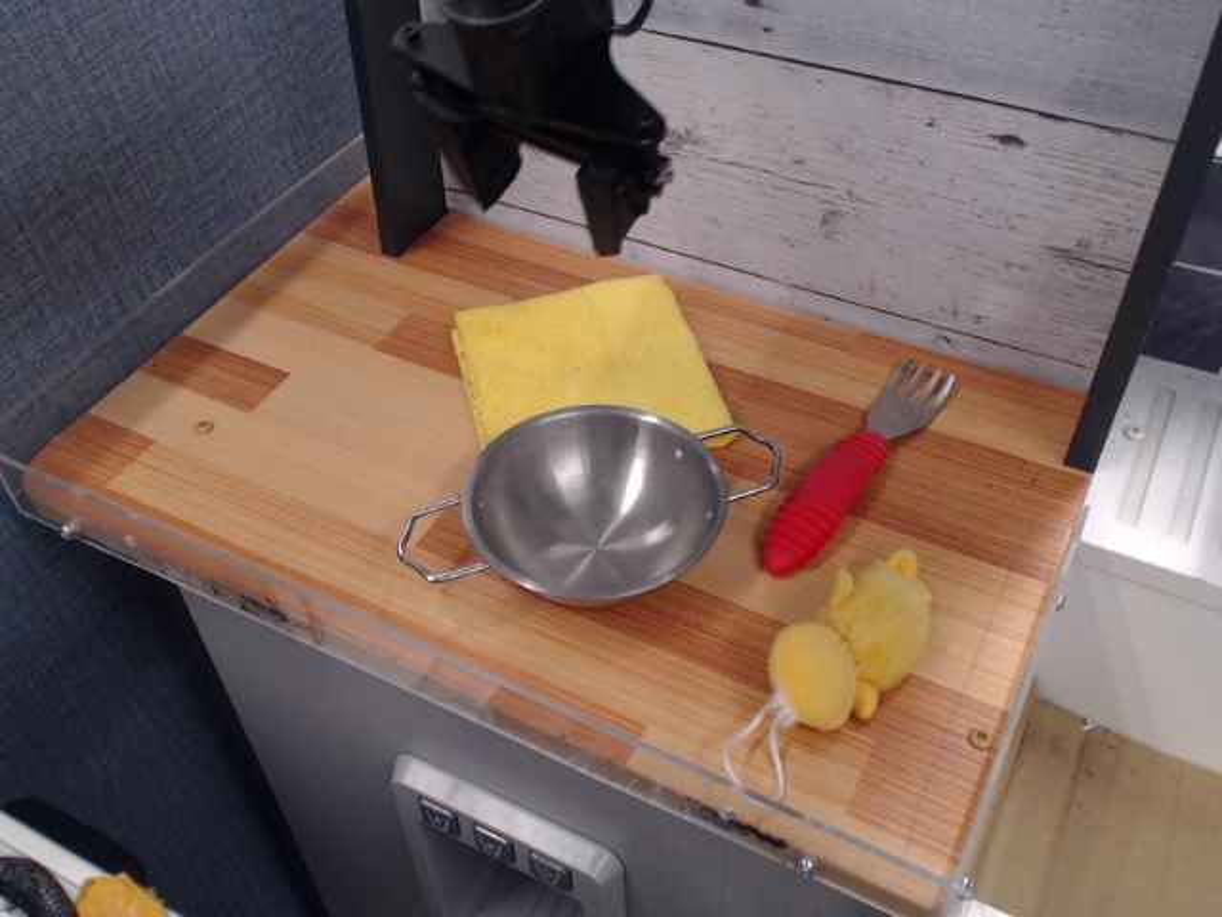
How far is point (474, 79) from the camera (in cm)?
37.5
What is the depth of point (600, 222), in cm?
40.1
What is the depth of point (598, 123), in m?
0.365
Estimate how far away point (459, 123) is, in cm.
40.4
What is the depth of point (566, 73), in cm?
37.5
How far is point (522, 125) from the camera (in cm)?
39.4
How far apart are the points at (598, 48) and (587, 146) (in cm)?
3.1
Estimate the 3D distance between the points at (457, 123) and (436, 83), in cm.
1.5
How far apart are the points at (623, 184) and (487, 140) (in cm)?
6.9
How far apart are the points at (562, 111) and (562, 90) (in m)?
0.009
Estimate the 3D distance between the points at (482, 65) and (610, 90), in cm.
4.1
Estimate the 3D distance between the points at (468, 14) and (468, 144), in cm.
8.6
